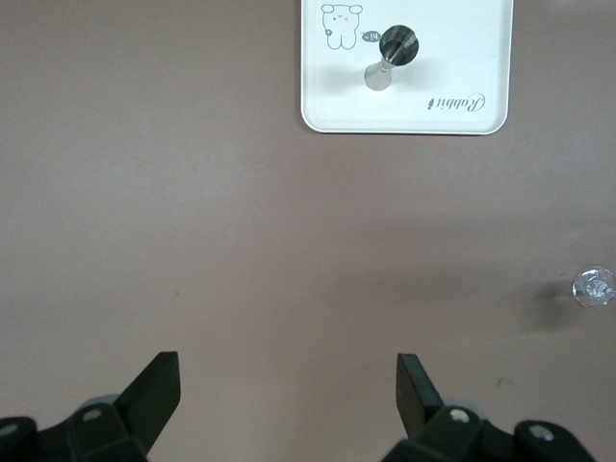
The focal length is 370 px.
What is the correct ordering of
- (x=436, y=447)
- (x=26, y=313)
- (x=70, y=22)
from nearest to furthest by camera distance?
(x=436, y=447) → (x=70, y=22) → (x=26, y=313)

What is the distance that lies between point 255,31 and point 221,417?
0.595m

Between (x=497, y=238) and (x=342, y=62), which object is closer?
(x=342, y=62)

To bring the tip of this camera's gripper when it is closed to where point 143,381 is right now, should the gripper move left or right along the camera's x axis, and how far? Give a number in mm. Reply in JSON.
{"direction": "left", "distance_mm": 46}

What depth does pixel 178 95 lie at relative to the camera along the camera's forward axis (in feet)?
1.782

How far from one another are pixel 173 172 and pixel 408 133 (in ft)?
1.166

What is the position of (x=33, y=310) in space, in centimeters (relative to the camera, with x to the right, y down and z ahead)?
(-42.7, 11.6, 56.8)

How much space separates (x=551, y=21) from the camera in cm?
55.1

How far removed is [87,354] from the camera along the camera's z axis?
57.8 centimetres

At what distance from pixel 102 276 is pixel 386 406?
19.41 inches

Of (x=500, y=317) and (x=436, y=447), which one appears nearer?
(x=436, y=447)

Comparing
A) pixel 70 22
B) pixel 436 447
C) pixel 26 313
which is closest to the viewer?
pixel 436 447

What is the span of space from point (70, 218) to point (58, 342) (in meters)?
0.196

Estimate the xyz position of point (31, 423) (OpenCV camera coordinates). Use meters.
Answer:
(-0.076, 0.051, 0.101)

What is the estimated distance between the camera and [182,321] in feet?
1.897

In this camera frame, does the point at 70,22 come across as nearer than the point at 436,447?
No

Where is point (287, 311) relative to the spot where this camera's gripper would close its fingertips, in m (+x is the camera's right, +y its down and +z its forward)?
(-0.027, 0.057, 0.418)

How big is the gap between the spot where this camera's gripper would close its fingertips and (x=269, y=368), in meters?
0.455

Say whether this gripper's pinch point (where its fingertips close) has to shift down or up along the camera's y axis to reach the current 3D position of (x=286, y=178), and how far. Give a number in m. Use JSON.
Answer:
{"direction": "up", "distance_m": 0.147}

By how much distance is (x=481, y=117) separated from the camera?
559 millimetres

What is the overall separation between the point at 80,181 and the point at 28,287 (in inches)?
7.20

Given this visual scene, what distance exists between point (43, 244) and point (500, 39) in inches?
29.50

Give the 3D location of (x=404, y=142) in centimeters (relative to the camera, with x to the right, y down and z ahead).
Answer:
(14.1, -13.9, 56.2)

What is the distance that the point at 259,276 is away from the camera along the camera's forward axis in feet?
1.887

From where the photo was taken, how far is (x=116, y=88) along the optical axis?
539 millimetres

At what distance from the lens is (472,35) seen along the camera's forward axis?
548mm

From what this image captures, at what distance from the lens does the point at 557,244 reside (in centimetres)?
58.7
